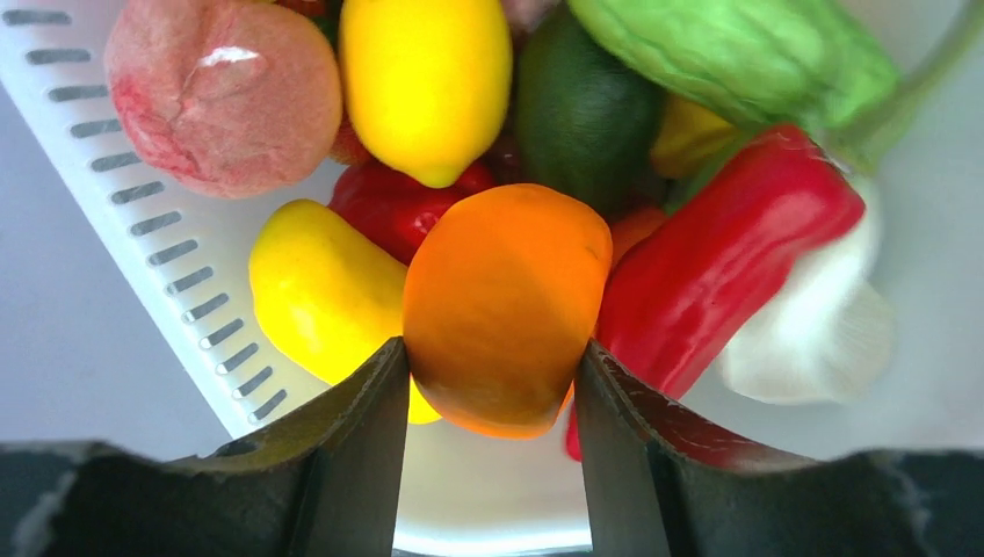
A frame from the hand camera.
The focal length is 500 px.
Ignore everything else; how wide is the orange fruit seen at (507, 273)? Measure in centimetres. Approximately 5.2 centimetres.
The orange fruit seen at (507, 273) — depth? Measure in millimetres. Looks like 130 millimetres.
